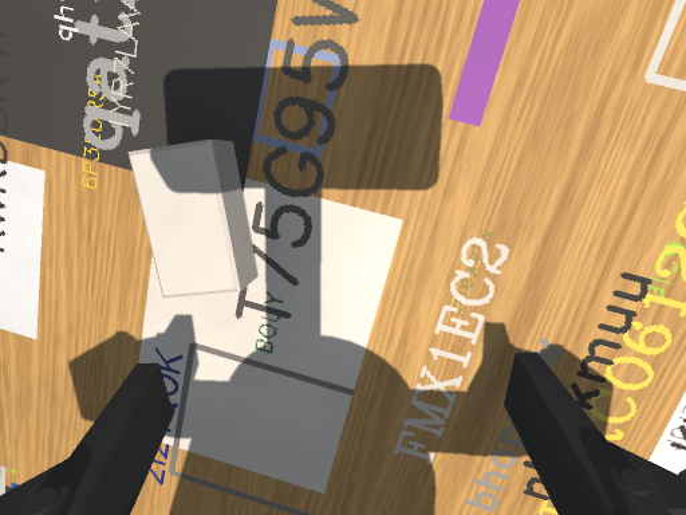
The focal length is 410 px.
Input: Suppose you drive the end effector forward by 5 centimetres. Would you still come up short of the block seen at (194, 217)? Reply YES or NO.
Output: NO
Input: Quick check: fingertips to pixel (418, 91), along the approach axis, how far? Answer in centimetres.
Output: 4.1
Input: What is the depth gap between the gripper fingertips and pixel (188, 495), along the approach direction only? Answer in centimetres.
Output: 2.0
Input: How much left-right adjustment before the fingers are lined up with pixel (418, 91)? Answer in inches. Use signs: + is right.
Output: 0.9
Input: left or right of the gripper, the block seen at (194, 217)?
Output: left
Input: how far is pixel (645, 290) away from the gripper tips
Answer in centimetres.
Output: 9.5
